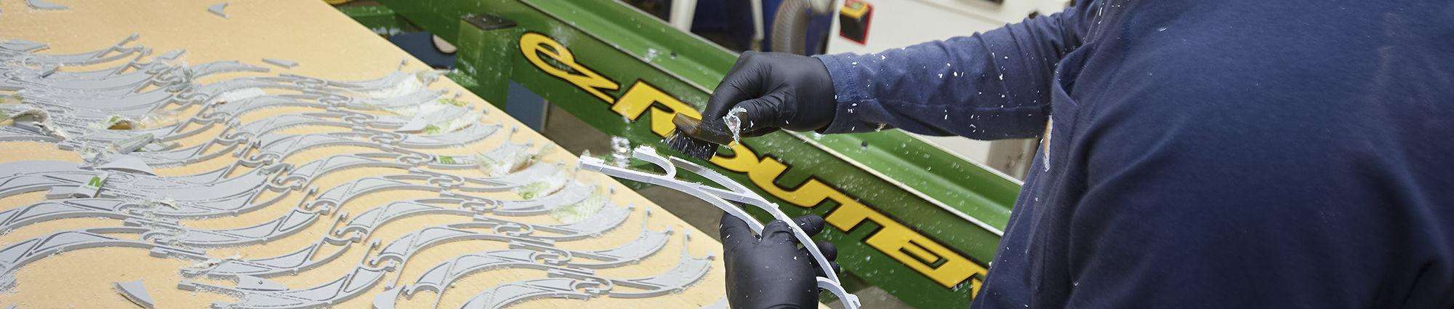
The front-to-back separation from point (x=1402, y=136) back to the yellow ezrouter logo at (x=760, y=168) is 87.0 centimeters.
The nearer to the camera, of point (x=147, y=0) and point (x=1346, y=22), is point (x=1346, y=22).
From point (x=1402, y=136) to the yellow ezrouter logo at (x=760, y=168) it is 91.7 centimeters.
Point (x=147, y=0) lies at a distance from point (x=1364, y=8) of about 158.7 centimeters.
